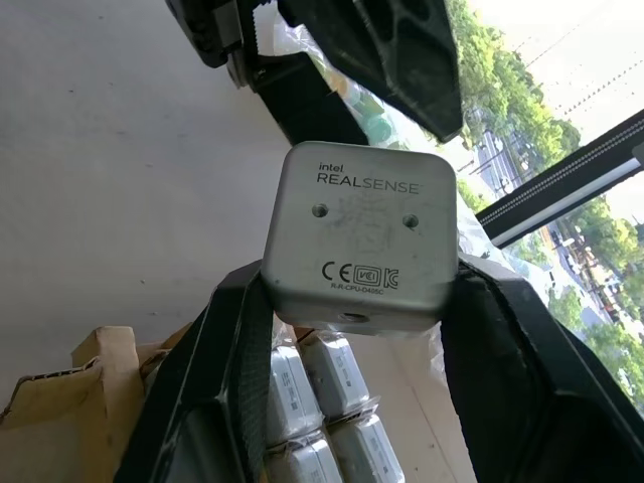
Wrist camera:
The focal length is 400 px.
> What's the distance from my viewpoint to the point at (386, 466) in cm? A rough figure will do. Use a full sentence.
From the viewpoint of this photo, the point at (386, 466) is 16 centimetres away.
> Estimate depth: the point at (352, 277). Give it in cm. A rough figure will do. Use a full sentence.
The distance from the camera to the point at (352, 277) is 8 centimetres.
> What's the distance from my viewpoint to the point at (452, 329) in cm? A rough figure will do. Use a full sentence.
The point at (452, 329) has a depth from the camera of 9 centimetres.
